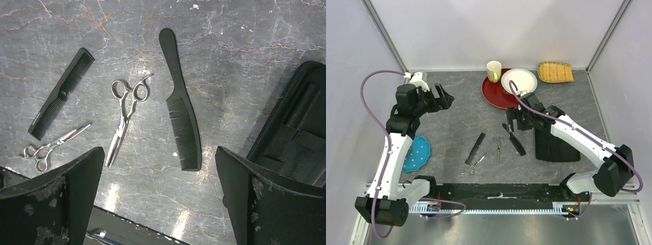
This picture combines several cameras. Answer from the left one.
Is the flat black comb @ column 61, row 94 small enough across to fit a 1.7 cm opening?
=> No.
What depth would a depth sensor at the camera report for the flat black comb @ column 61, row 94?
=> 31.8 cm.
